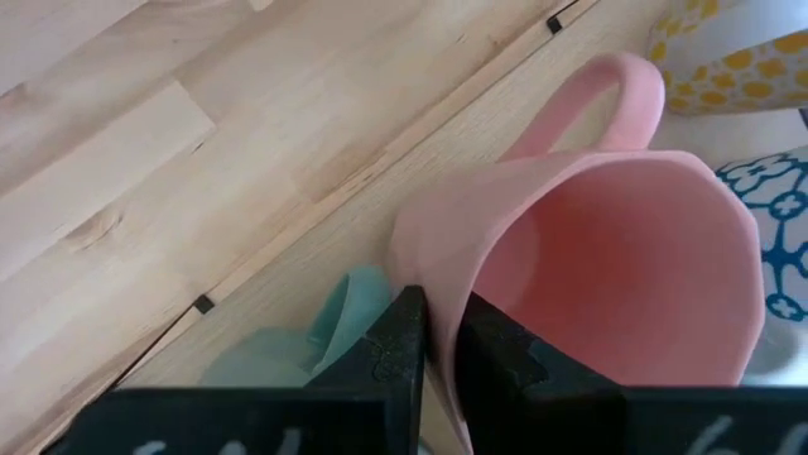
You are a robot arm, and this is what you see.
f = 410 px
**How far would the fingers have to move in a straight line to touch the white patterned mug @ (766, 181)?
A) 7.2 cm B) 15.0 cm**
B

